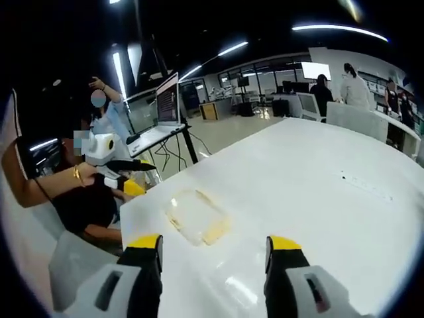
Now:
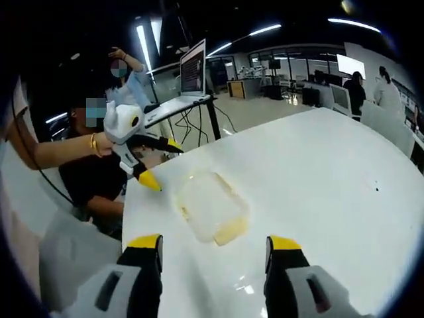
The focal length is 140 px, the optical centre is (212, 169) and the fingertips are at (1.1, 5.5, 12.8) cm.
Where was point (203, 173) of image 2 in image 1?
[186, 191]
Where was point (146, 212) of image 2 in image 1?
[142, 229]
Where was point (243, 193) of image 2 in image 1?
[222, 203]
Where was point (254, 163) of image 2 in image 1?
[229, 178]
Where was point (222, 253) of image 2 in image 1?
[212, 250]
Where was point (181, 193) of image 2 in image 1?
[170, 209]
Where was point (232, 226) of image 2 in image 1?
[217, 229]
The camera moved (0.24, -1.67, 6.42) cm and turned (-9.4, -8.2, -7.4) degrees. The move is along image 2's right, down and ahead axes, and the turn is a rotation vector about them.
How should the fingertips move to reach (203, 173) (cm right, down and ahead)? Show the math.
Same point in image 1: (186, 191)
Lens distortion: small
Without the rotation = (186, 191) rotated by (9.4, 8.2, 7.4) degrees = (205, 166)
Parallax in y = 166 - 173 = -7 px, too small to triangulate
Estimated depth ~ 36.1 cm
Right of the camera ~ -2.4 cm
Down from the camera ~ 0.9 cm
Offset = (right, down, depth) - fingertips = (-2.4, 0.9, 36.1) - (1.1, 5.5, 12.8) = (-3.5, -4.6, 23.3) cm
Between the fingers? no
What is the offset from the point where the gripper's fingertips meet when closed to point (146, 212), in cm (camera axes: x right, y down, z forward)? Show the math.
Same point in image 1: (142, 229)
Lens distortion: too large to triangulate
Estimated depth ~ 28.8 cm
Right of the camera ~ -15.1 cm
Down from the camera ~ 9.9 cm
Offset = (right, down, depth) - fingertips = (-15.1, 9.9, 28.8) - (1.1, 5.5, 12.8) = (-16.2, 4.4, 16.0) cm
Between the fingers? no
